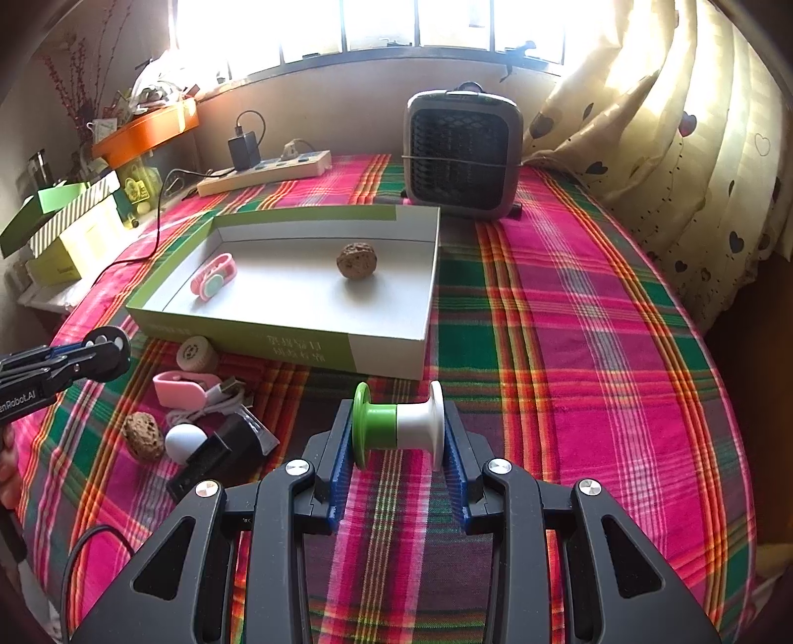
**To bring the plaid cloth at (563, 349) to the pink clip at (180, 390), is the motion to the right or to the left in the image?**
Left

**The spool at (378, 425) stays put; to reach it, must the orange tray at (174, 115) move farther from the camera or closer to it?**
Closer

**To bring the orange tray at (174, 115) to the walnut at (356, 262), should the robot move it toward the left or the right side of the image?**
Right

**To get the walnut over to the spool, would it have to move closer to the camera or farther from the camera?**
Closer

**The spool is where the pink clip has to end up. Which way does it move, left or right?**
Right

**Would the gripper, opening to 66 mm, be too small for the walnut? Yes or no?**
No

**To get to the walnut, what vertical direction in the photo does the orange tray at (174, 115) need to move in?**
Down

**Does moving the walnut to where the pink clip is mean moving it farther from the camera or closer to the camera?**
Closer

